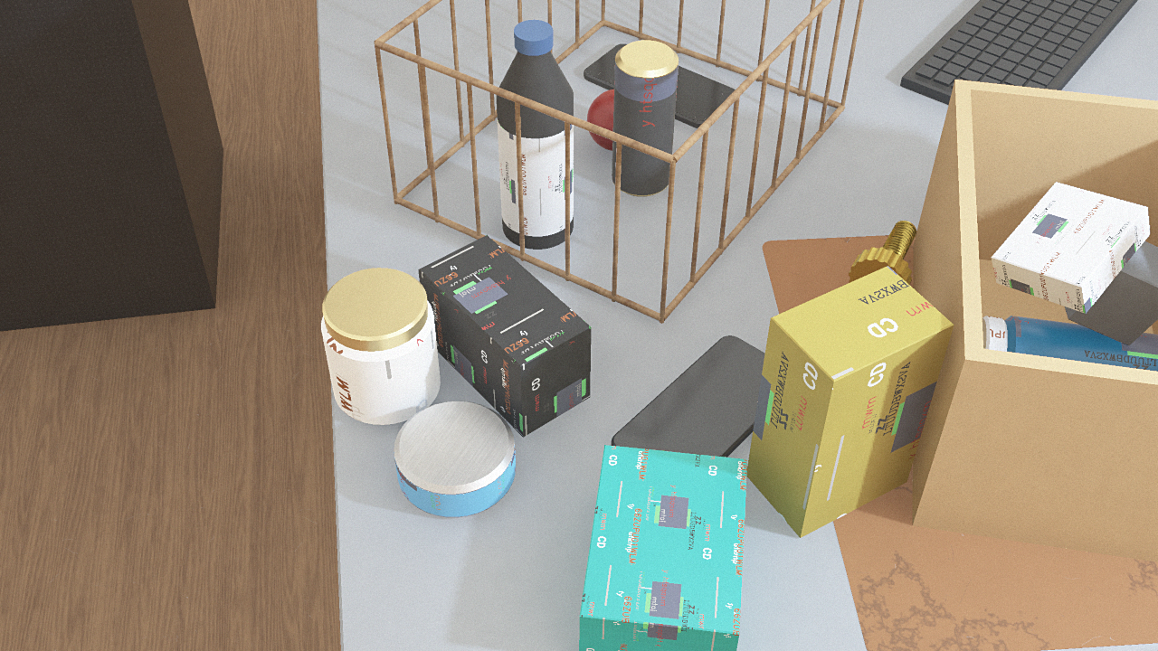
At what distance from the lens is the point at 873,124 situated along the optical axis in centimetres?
123.5

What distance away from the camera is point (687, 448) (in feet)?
3.093

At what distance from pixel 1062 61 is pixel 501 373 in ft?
2.301

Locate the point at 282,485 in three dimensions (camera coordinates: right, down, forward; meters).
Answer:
(-0.437, 0.237, 1.907)

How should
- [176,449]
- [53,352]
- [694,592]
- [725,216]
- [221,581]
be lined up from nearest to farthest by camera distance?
[694,592] < [725,216] < [221,581] < [176,449] < [53,352]

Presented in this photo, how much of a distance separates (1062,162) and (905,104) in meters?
0.267

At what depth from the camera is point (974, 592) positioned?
0.867 metres

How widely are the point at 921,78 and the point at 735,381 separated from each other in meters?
0.451

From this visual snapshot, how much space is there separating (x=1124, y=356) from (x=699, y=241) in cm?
35.6

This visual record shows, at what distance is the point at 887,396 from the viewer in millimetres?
830

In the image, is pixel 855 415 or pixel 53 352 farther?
pixel 53 352

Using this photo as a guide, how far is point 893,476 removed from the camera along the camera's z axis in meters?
0.913

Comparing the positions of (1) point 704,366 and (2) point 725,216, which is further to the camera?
(2) point 725,216

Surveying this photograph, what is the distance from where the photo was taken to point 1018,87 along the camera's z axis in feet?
3.233

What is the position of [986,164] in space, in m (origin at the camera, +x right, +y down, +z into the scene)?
(0.324, -0.128, 1.028)

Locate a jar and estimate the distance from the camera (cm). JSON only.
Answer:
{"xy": [381, 345], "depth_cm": 90.6}

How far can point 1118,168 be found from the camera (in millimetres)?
1008

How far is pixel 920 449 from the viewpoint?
3.002 ft
